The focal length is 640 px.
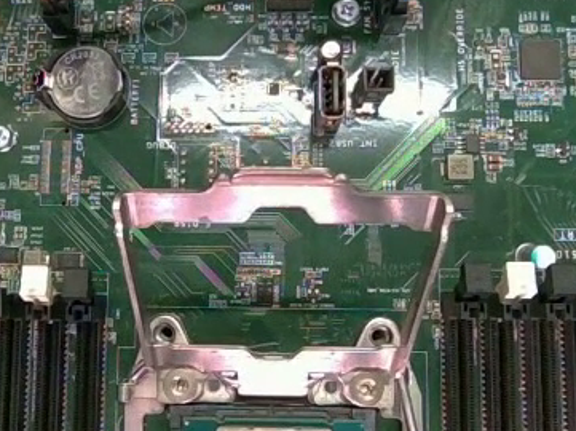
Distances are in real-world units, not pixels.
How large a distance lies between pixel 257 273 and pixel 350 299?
2.5cm

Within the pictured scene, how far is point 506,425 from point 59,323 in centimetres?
11.5

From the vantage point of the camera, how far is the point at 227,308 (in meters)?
0.165

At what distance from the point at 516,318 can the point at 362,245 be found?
41 mm

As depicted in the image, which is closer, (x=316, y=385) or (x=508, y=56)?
(x=316, y=385)

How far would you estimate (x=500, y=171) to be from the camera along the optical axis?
17.4 centimetres

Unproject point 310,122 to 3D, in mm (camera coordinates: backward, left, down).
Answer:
(-173, -6, -25)

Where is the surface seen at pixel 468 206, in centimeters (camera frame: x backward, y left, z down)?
(-17.1, -4.7, -0.2)

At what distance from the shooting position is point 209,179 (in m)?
0.169

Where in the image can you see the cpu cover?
[195, 205]

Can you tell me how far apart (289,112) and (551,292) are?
0.079 metres

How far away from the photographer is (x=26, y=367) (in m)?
0.156

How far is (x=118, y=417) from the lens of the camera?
0.158 meters

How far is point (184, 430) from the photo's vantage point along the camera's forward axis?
0.504ft

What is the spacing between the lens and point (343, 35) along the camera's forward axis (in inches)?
6.94

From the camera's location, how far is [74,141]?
6.61 inches
